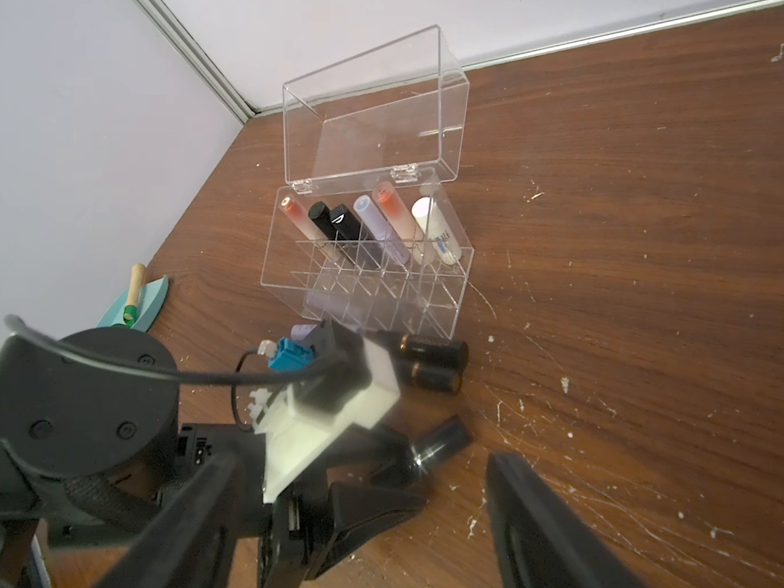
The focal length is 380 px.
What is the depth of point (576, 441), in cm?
24.0
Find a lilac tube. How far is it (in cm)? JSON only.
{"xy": [380, 229], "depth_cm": 35.0}
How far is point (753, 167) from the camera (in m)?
0.272
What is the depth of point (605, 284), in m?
0.282
